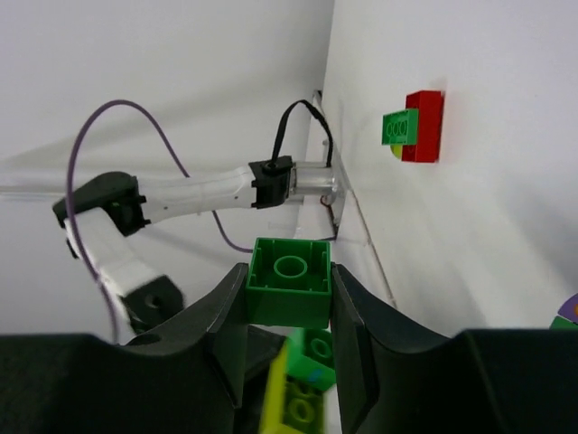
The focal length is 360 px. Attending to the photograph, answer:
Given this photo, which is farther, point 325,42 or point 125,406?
point 325,42

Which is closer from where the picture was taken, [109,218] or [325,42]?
[109,218]

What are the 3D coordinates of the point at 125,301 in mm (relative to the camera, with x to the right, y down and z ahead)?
(-187, 88, 388)

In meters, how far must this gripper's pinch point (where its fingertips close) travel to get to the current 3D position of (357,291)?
0.05

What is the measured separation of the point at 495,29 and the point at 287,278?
0.798 feet

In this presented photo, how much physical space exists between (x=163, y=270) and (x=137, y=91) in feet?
2.22

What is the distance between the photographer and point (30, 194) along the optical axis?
1.03m

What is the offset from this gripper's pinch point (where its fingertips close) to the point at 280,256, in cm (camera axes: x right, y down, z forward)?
(-0.4, -0.7, 0.2)

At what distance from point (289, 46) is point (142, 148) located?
49.5cm

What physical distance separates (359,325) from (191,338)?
0.04 m

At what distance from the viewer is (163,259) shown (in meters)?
1.29

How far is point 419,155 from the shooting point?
0.32m

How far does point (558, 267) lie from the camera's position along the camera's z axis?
0.650 ft

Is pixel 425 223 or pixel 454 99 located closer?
pixel 454 99

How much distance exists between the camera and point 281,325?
13.8cm

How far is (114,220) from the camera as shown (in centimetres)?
54.9

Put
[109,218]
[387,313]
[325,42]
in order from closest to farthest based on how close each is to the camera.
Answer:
[387,313] → [109,218] → [325,42]

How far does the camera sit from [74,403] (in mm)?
35

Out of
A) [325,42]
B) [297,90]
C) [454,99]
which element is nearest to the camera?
[454,99]

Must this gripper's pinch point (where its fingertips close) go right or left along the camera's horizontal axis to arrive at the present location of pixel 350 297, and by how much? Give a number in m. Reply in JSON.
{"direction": "right", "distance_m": 0.019}

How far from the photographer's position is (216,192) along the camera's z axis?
0.61 meters

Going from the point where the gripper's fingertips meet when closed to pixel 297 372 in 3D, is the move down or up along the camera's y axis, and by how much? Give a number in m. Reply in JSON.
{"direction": "down", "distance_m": 0.070}

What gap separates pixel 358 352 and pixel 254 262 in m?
0.07

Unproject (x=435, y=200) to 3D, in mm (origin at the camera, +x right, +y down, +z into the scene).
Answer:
(131, -20, 331)

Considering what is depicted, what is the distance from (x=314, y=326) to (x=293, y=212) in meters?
1.04

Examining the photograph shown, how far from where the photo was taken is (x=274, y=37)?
0.83 m

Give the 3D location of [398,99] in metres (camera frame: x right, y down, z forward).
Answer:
(0.120, -0.142, 0.411)
